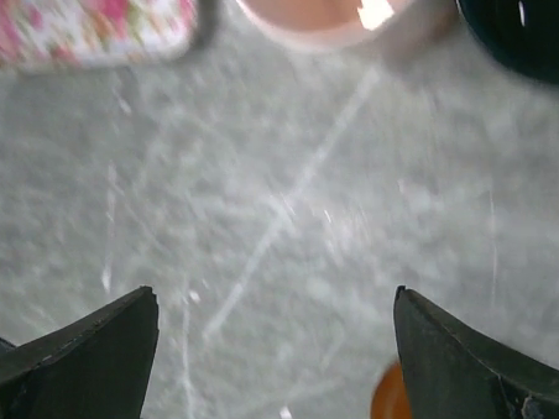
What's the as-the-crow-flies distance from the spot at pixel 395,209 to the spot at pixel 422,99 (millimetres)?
60
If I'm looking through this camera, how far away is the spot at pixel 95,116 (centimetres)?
36.3
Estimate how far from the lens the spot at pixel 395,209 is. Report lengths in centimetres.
27.1
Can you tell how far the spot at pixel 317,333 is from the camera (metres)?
0.309
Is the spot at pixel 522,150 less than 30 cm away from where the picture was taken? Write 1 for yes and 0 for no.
1
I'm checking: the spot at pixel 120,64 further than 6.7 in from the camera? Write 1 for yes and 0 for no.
1
